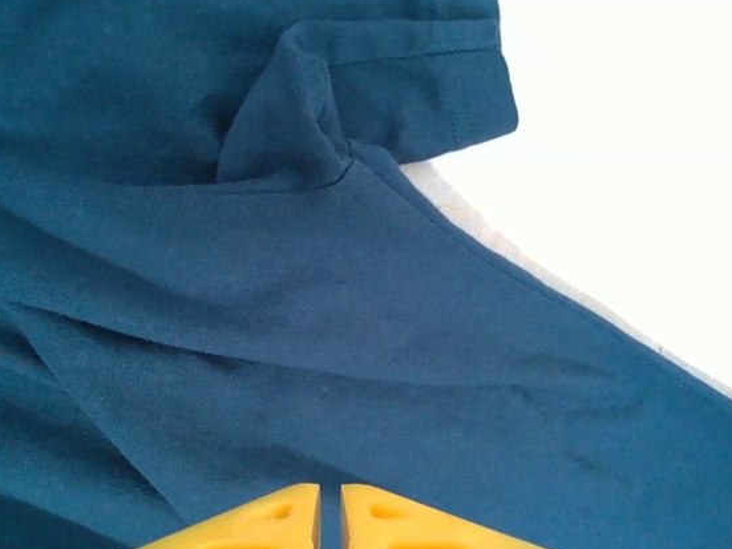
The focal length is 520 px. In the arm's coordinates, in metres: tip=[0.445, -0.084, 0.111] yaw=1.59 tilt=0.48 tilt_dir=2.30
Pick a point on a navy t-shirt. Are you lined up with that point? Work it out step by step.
Navy t-shirt: at (308, 313)
Spot straight below the gripper: (233, 384)
Error right in the picture: about 0.025 m
Error up in the picture: about 0.024 m
Picture right, in the arm's axes = (cos(yaw), sin(yaw)) = (cos(1.59), sin(1.59)) = (-0.019, 1.000)
Picture up, in the arm's axes = (-sin(yaw), cos(yaw)) = (-1.000, -0.019)
Move = error right * picture right + error up * picture up = 0.025 * (-0.019, 1.000) + 0.024 * (-1.000, -0.019) = (-0.024, 0.025) m
Goal = tip + move = (0.445, -0.084) + (-0.024, 0.025) = (0.421, -0.059) m
Distance to move = sqrt((-0.024)^2 + 0.025^2) = 0.035 m
Lined up (within 0.02 m)? 0.035 >= 0.02, so no
